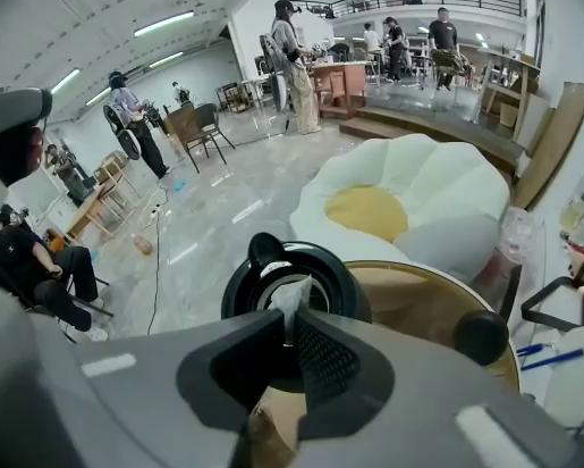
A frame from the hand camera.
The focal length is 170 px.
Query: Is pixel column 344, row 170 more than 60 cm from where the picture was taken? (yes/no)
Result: Yes.
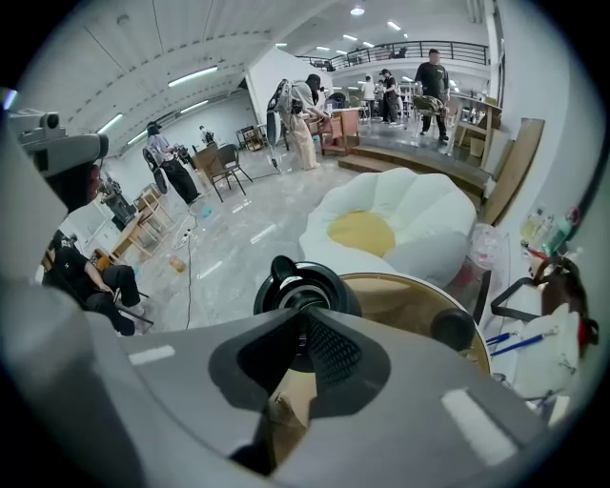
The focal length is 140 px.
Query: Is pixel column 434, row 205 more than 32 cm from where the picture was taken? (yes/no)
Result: Yes.
